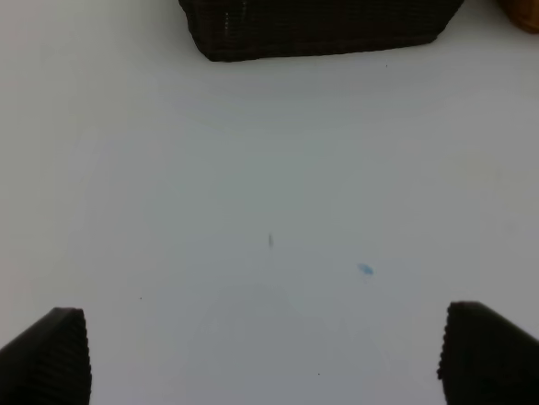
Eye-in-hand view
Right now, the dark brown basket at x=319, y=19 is 41.7 centimetres from the gripper tips.
